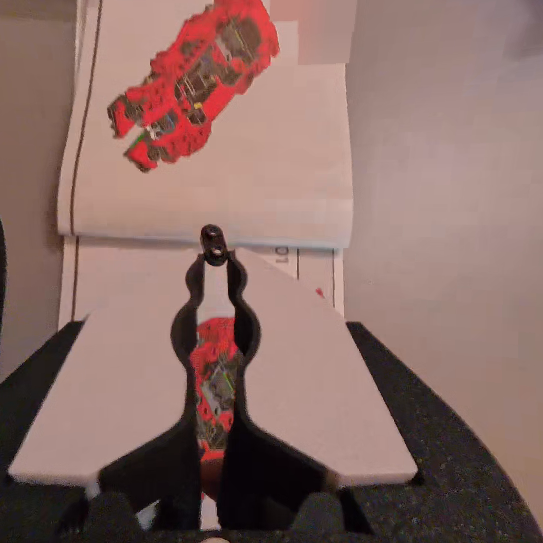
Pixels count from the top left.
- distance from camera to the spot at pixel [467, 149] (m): 0.219
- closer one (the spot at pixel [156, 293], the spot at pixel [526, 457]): spot at pixel [156, 293]
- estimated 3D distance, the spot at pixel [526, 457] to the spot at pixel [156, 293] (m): 0.185
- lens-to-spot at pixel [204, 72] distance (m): 0.197
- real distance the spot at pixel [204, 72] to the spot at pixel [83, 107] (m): 0.060
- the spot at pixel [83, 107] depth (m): 0.181
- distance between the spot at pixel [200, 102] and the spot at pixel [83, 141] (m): 0.057
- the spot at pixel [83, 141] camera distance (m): 0.175
